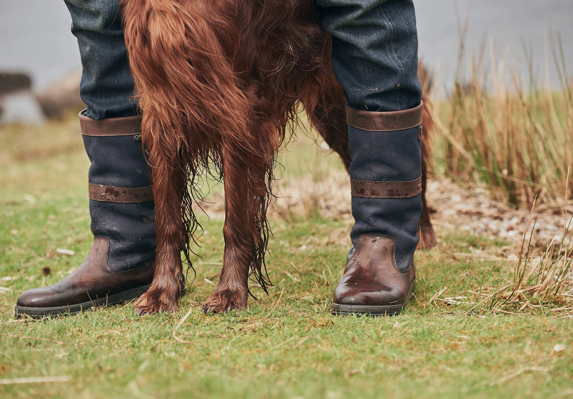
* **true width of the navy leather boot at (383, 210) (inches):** 4.3
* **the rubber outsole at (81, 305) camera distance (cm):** 124.4
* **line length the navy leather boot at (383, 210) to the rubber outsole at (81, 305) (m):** 0.508
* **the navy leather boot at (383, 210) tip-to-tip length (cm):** 31.7
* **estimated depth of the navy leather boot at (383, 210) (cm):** 121.2
